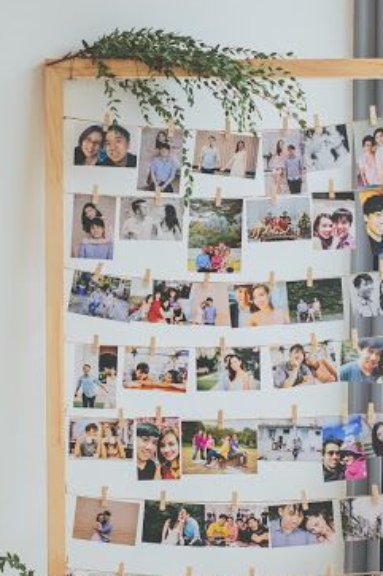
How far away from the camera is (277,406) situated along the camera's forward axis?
10.9 ft

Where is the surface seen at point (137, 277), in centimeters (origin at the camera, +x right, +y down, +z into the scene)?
(-13, -2, 318)

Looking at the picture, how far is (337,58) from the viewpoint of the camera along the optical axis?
3.45m

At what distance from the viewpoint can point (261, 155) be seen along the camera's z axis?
126 inches

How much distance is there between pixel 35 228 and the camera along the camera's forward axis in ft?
10.6

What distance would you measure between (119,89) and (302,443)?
0.96 m

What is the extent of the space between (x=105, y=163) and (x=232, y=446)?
29.3 inches

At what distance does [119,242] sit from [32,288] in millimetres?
243

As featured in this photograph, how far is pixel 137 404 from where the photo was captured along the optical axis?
3.23m

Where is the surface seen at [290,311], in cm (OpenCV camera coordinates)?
(24, 6, 319)

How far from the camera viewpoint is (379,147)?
3160 mm

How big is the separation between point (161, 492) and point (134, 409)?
0.21 m

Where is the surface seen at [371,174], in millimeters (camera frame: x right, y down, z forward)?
(426, -269, 3165)

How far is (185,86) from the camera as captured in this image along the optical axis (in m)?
3.23

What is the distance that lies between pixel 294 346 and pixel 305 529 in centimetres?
44

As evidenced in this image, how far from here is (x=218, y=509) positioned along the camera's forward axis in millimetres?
3174

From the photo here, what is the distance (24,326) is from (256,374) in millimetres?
577

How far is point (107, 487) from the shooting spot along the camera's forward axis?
3.21 metres
